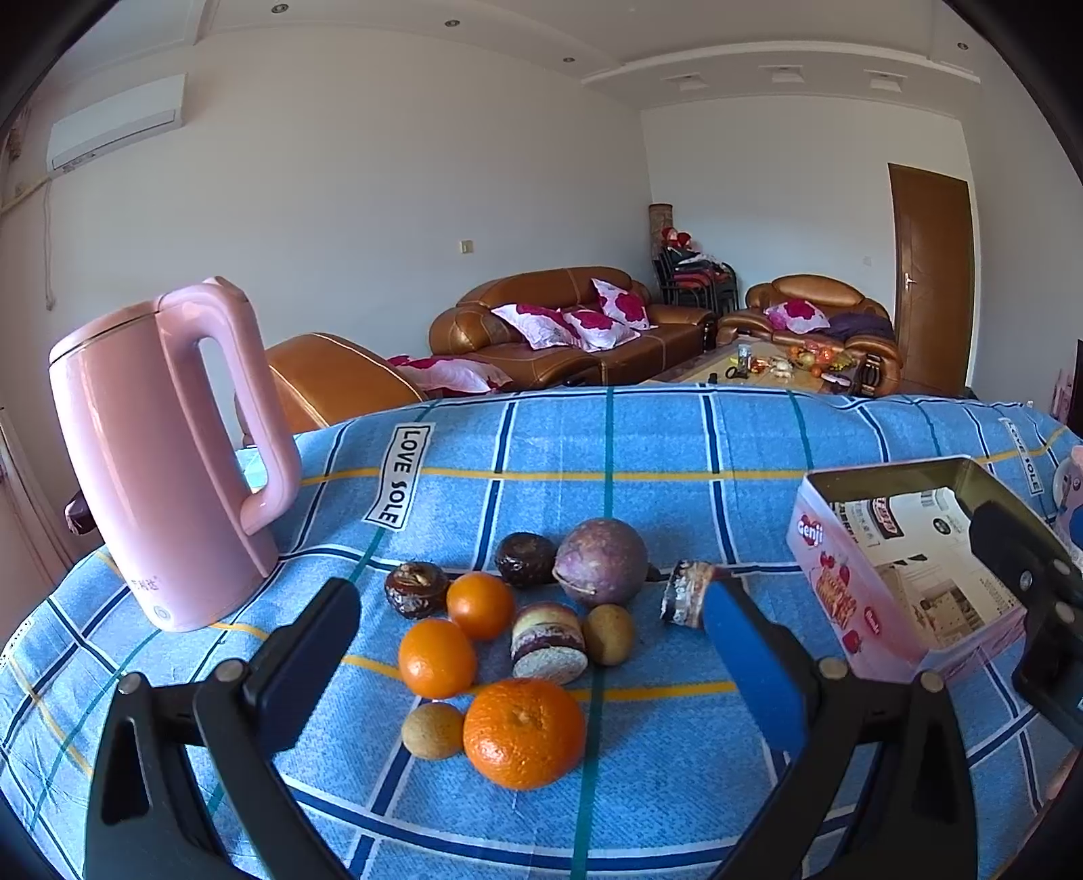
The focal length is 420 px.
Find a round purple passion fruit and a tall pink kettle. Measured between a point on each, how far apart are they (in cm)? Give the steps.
Round purple passion fruit: at (603, 563), depth ≈ 19.1 cm
Tall pink kettle: at (178, 518), depth ≈ 19.2 cm
Offset in the image plane ≈ 25.9 cm
Depth offset = 19.2 - 19.1 = 0.1 cm
Straight-line distance = √(offset in the image plane² + depth offset²) = √(25.9² + 0.1²) = 25.9 cm
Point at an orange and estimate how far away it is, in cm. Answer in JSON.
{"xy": [524, 732], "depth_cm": 12.2}
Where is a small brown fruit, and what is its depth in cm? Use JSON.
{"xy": [434, 726], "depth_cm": 13.8}
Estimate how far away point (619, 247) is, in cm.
347.7
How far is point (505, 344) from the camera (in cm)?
223.3
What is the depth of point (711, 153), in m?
3.051
